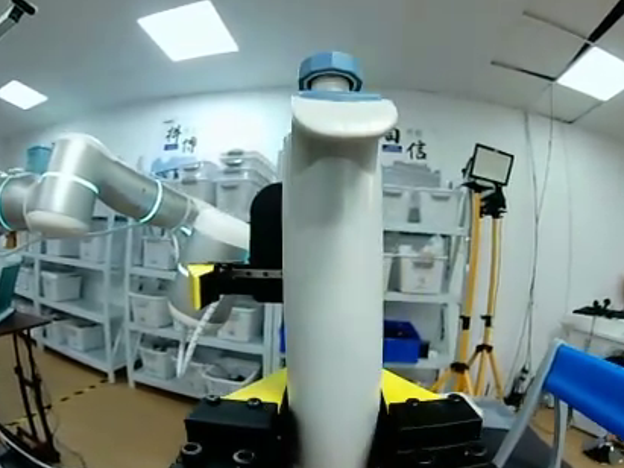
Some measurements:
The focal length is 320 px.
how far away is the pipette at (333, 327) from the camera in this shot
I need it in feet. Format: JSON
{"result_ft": 0.2}

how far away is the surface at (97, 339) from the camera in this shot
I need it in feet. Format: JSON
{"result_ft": 7.8}

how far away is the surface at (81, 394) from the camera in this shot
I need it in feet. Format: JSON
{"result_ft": 5.5}

